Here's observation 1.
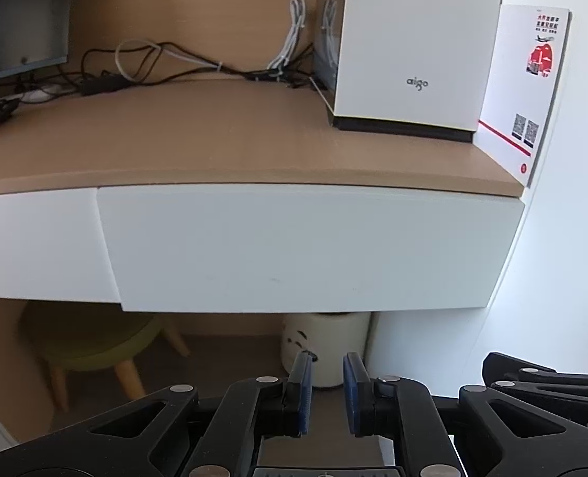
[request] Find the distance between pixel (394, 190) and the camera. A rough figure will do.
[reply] Estimated at 350 mm.
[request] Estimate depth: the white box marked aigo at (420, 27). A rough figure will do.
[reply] 375 mm.
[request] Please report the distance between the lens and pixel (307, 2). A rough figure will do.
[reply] It's 629 mm away.
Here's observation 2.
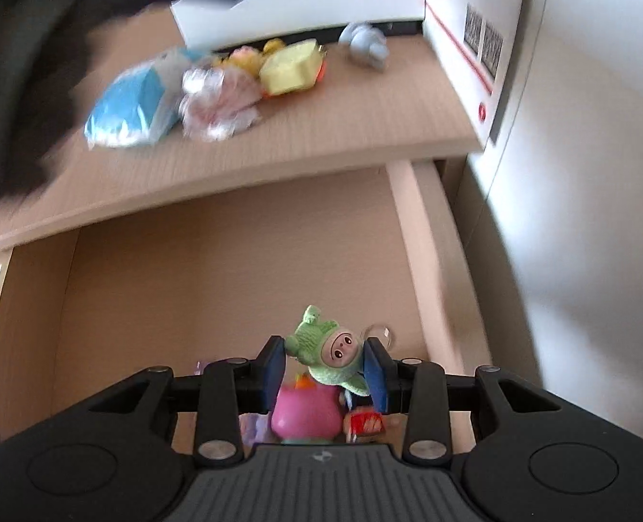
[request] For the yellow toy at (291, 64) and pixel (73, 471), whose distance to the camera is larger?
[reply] The yellow toy at (291, 64) is deeper.
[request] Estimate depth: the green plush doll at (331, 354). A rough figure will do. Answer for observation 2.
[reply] Around 122 mm.
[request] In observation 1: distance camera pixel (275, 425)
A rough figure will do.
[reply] About 94 mm.
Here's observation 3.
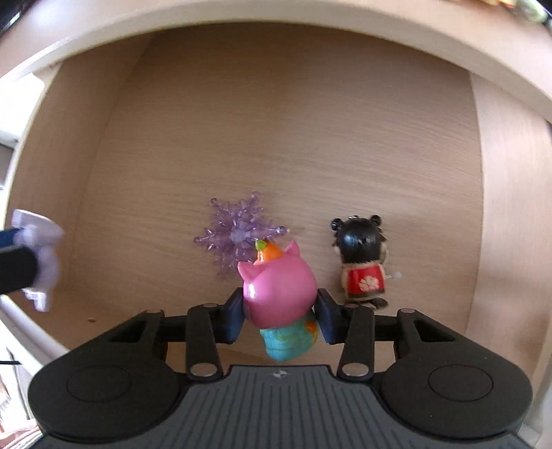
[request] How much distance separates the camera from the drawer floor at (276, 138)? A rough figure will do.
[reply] Depth: 188 mm.
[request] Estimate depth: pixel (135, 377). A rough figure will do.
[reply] That's 49 mm.
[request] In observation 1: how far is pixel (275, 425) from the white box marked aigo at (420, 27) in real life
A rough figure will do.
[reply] Somewhere around 427 mm.
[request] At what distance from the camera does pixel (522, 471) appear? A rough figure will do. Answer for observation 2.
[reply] The depth is 47 mm.
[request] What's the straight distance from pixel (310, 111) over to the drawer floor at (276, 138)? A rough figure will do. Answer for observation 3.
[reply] They're about 37 mm apart.
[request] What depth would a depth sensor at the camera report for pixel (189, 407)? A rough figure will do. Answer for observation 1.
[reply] Around 85 mm.
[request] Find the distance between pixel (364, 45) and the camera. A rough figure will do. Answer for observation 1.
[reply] I'd say 396 mm.
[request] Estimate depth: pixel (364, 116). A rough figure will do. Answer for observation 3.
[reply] It's about 188 mm away.
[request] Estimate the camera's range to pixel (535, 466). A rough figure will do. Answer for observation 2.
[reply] Close to 47 mm.
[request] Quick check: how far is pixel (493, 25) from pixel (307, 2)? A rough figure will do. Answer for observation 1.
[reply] It comes to 389 mm.
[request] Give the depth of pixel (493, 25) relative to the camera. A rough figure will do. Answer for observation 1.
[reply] Somewhere near 358 mm.
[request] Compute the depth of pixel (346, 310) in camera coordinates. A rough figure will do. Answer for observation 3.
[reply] I'd estimate 94 mm.
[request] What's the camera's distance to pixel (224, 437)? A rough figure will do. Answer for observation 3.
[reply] Estimated at 38 mm.
